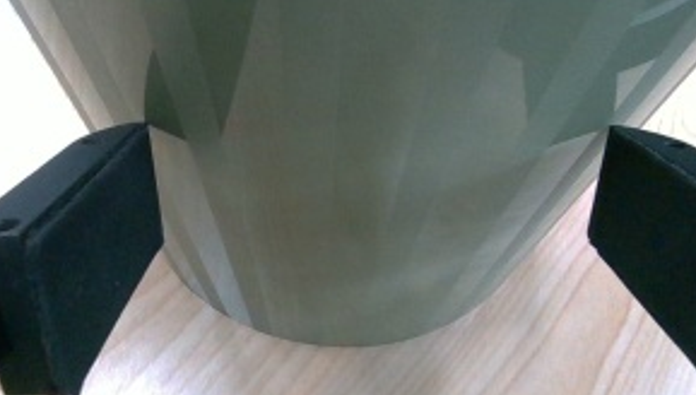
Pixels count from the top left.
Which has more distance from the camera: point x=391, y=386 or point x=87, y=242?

point x=391, y=386

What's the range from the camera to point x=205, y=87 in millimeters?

92

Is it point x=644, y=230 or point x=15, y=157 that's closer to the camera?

point x=644, y=230

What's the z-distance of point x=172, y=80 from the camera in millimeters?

94

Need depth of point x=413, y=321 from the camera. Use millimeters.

168

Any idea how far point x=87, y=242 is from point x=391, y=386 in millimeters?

122

